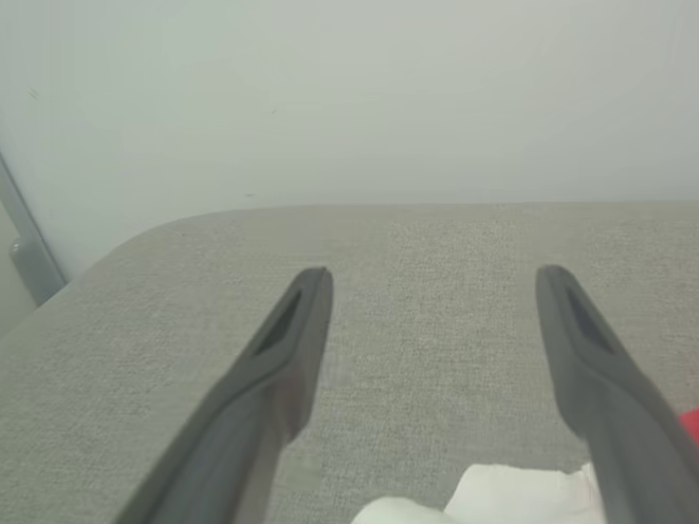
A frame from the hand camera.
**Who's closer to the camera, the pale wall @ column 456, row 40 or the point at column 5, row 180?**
The pale wall @ column 456, row 40.

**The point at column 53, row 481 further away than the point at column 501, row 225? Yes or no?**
No.

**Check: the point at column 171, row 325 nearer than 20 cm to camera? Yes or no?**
No.

